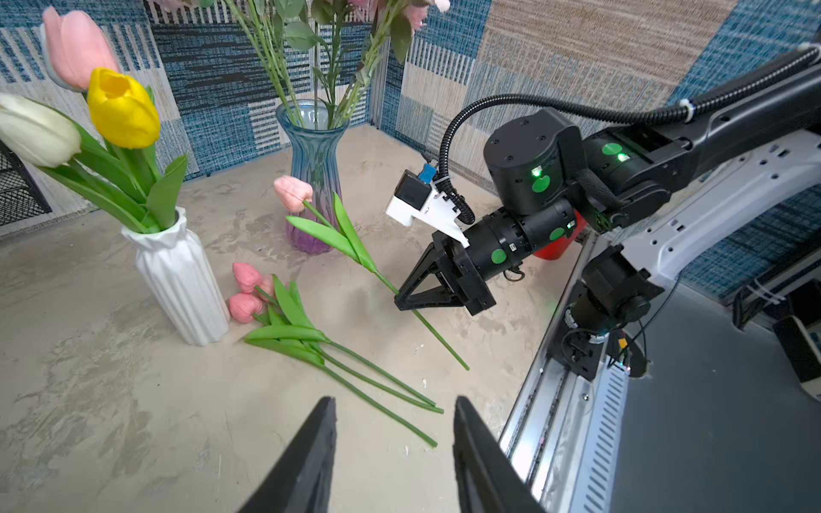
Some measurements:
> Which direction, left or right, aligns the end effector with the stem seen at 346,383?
left
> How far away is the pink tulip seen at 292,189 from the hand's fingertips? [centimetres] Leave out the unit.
28.0
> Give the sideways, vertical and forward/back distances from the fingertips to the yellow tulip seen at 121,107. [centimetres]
left: 15.4; up: 8.2; forward: 11.4
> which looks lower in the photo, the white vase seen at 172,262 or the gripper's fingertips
the gripper's fingertips
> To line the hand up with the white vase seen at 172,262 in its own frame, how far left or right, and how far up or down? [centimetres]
left: 22.1; down: 5.1
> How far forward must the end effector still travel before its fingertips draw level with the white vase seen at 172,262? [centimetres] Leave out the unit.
18.5
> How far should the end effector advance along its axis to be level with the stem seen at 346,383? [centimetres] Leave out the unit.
19.7
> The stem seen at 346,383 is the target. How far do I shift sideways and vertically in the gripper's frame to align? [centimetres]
left: 6.6; down: 22.7
